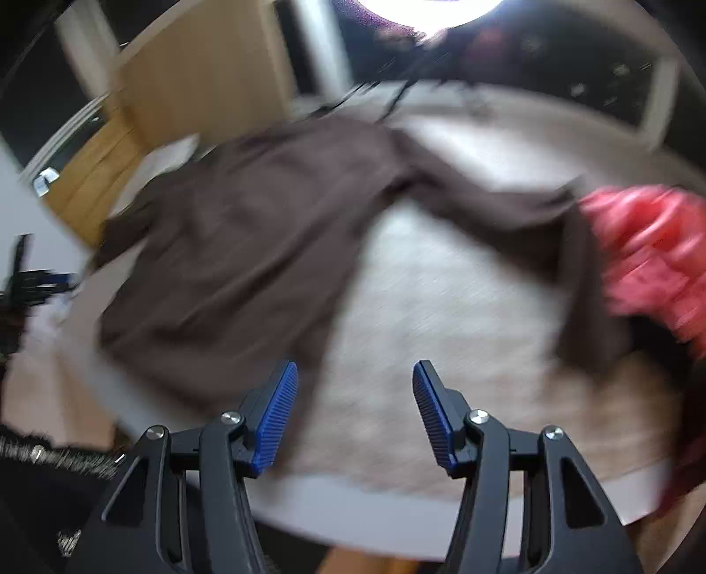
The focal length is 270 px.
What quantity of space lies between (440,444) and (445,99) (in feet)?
2.120

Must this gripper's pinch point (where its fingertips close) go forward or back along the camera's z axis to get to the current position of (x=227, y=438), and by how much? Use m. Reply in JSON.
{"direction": "back", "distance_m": 0.066}

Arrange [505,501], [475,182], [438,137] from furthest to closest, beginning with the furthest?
[438,137] > [475,182] > [505,501]

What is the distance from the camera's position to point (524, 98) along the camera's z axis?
1.381 feet

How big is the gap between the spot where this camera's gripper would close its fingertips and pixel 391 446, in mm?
122

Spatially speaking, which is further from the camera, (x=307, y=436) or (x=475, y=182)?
(x=475, y=182)

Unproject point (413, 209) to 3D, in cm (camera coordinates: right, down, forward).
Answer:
(7.1, -10.3, 32.2)

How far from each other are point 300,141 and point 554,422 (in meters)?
0.512

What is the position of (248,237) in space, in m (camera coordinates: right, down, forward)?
(-0.137, -0.070, 0.323)

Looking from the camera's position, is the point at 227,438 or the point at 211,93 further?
the point at 211,93

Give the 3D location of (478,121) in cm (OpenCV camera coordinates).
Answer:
(23.7, -33.2, 41.1)

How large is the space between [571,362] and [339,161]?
387 millimetres

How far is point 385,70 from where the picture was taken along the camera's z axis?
0.461m

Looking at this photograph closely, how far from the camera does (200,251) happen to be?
330 millimetres

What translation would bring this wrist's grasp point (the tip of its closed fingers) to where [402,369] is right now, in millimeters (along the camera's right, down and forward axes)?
(40, 32, 105)

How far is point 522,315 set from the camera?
0.233 m

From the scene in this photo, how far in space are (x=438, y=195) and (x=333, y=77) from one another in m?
0.418

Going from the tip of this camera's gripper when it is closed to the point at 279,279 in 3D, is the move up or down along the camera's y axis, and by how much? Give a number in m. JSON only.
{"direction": "up", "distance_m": 0.051}

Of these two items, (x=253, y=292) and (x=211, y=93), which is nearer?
(x=253, y=292)

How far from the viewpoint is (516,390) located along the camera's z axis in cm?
20.1

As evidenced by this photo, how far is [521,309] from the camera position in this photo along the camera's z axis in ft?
0.773

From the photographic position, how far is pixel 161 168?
18.09 inches

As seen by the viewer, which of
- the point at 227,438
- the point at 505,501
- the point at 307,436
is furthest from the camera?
the point at 307,436

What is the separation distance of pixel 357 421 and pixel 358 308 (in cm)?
10.9

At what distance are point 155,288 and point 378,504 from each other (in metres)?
0.386

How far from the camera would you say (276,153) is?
40.1 cm

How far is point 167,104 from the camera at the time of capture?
448 millimetres
